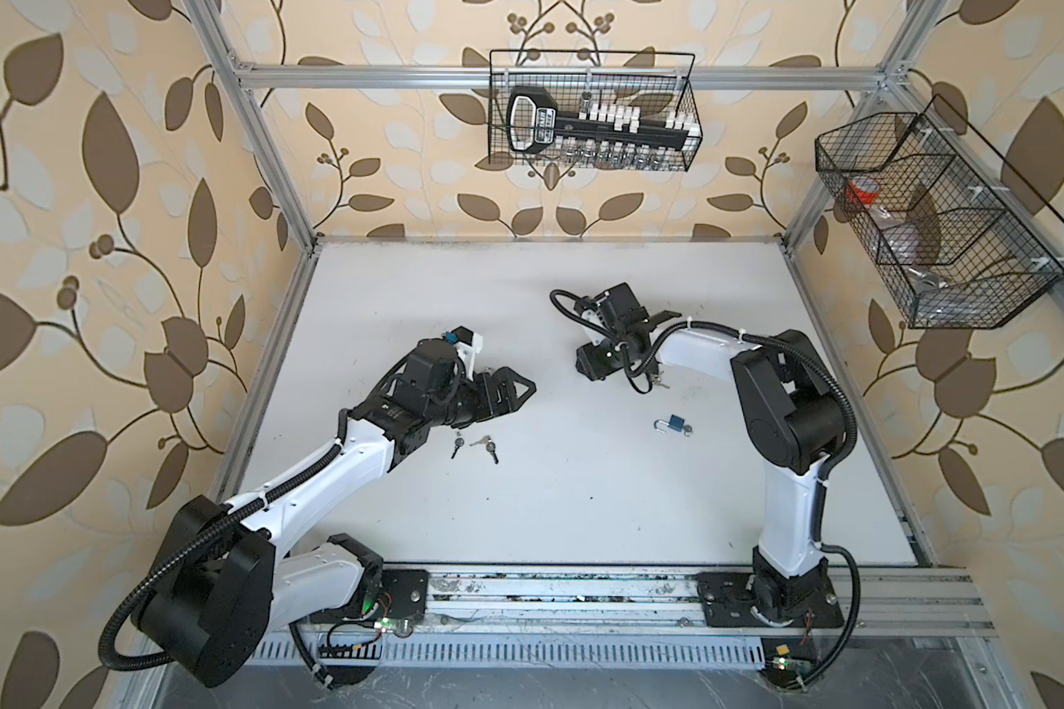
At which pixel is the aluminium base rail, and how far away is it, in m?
(480, 615), 0.743 m
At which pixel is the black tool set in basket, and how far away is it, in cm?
(535, 122), 86.0 cm
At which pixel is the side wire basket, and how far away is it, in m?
(960, 242), 0.743 m
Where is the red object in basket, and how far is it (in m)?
(863, 189), 0.900 m
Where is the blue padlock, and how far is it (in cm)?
(673, 424), 92.7 cm
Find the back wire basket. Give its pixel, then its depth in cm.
(587, 110), 83.4 cm
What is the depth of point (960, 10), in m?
0.803
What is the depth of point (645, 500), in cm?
84.8
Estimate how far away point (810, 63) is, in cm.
93.3
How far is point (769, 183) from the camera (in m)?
1.126
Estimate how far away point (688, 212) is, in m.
1.205
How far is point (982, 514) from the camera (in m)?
0.756
